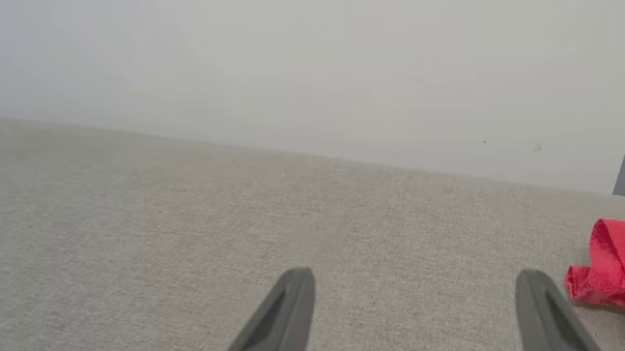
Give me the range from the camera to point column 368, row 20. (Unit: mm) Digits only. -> 586
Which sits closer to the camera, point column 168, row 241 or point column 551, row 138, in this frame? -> point column 168, row 241
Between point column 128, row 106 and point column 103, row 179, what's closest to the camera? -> point column 103, row 179
